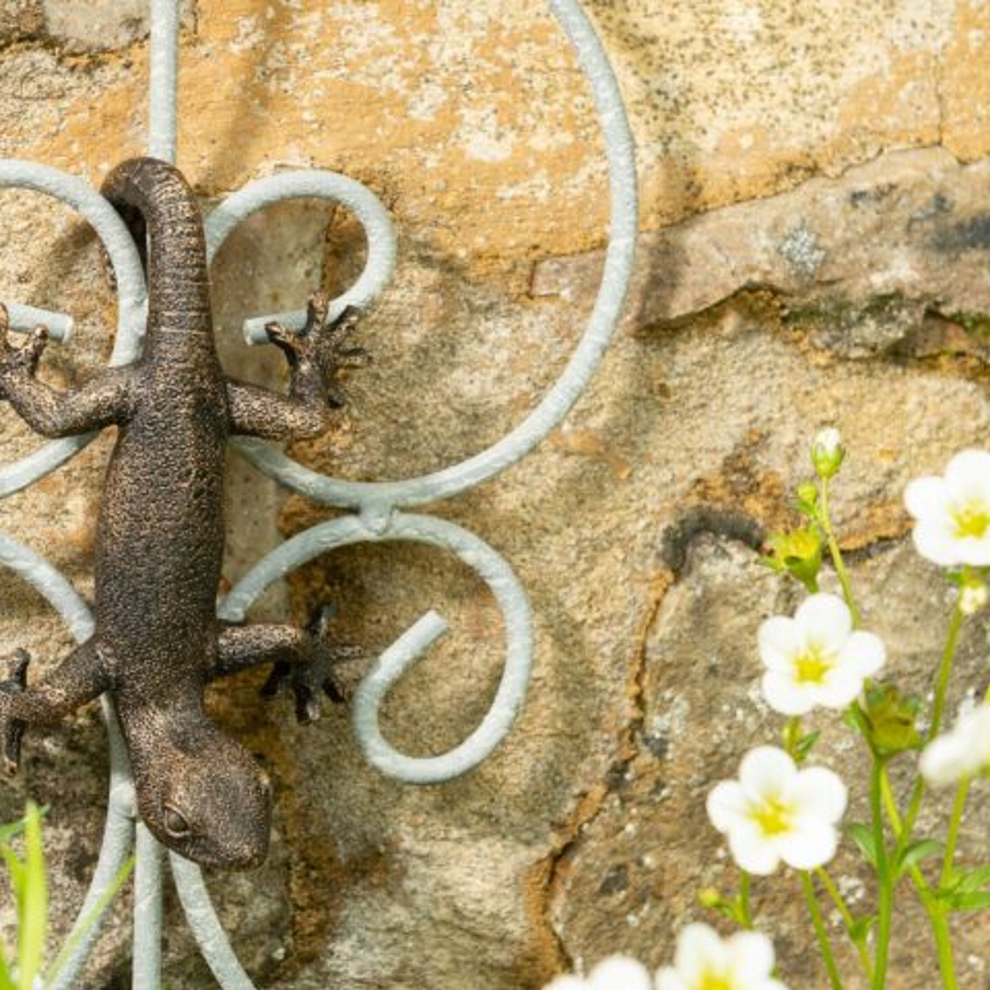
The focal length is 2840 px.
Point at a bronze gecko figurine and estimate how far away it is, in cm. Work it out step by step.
Pixel: (163, 537)
Edge pixels: (151, 159), (170, 846)
Size in pixels = √((170 - 151)² + (846 - 159)²) = 687 px
Actual size ≈ 13.0 cm
Distance from the camera = focal length × actual size / size in pixels = 2840 × 13.0 / 687 = 53.7 cm
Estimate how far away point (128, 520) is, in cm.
53.5
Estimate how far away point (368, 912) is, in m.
0.590
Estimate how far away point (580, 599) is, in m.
0.578
